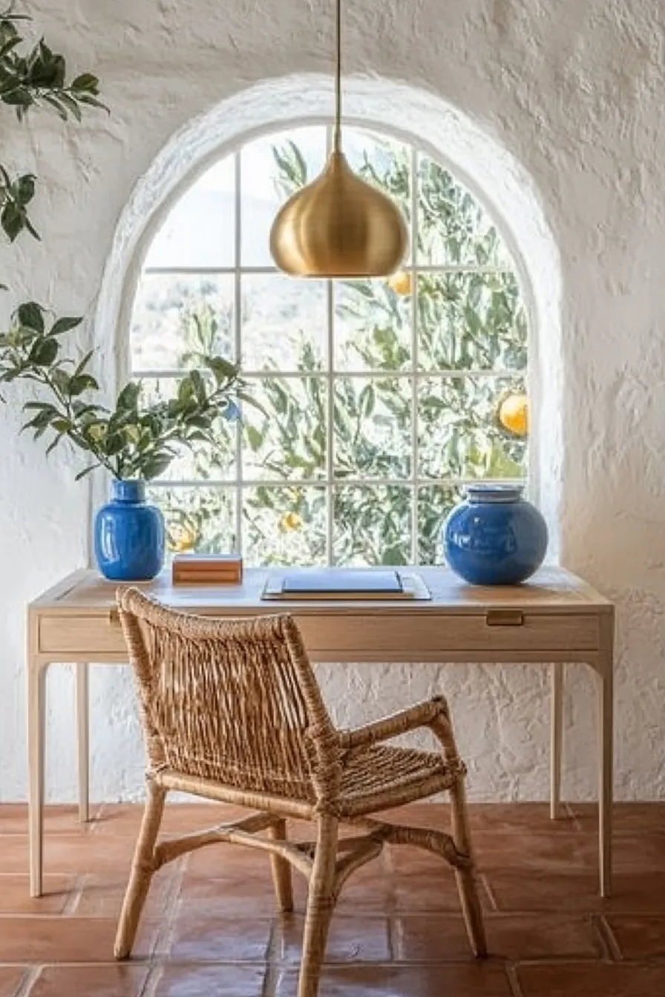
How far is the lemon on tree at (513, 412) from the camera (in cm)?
509.4
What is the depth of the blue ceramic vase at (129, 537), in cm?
437.9
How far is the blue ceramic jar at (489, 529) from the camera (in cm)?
427.7
